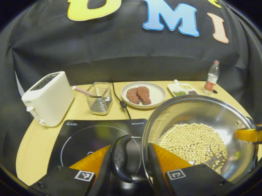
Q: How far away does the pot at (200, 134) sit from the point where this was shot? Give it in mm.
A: around 199mm
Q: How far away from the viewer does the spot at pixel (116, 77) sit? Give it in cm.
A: around 62.9cm
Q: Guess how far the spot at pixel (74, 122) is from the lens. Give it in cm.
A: around 30.3cm
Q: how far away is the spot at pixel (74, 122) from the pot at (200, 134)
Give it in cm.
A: around 37.4cm
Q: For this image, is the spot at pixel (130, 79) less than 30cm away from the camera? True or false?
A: false
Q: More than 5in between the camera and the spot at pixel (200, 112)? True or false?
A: true
